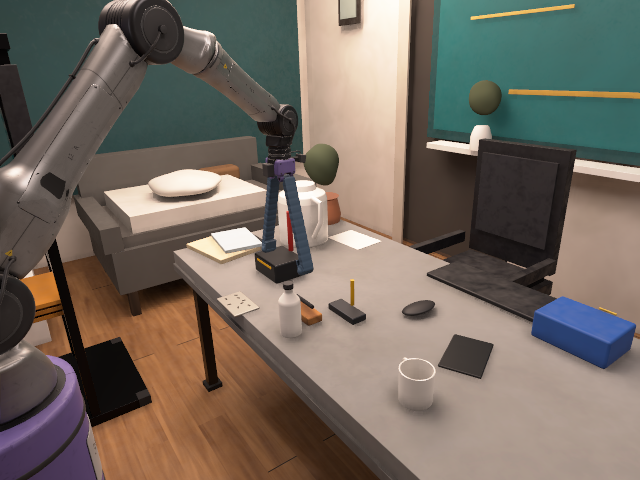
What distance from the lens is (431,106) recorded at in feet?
11.604

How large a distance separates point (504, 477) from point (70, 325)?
1788 millimetres

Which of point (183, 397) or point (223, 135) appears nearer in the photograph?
point (183, 397)

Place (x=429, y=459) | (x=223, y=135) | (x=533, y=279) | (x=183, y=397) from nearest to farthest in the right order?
(x=429, y=459)
(x=533, y=279)
(x=183, y=397)
(x=223, y=135)

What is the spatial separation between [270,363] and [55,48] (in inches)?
131.57

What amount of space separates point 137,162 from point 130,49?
3132mm

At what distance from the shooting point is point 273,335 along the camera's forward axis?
145.4cm

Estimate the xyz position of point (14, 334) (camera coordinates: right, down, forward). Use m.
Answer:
(-0.487, 0.151, 0.721)

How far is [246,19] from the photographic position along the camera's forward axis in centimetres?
425.9

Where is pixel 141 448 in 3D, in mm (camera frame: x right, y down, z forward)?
(-794, 928, 2012)

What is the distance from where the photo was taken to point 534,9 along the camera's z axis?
2709 millimetres

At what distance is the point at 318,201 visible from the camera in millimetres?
2012

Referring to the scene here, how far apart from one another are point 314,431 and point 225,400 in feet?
1.654

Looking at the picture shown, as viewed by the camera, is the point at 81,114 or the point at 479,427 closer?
the point at 81,114

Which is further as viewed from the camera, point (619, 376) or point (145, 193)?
point (145, 193)

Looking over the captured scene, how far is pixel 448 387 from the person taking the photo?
1197mm

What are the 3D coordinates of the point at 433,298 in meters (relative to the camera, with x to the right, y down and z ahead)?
(0.414, 0.213, 1.649)

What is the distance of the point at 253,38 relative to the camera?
4349 millimetres

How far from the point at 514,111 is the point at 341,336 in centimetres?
226.8

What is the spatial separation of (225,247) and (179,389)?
86.5 centimetres

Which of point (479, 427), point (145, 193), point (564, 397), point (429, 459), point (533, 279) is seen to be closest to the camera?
point (429, 459)

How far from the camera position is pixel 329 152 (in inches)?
91.79

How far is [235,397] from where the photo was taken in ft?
7.562
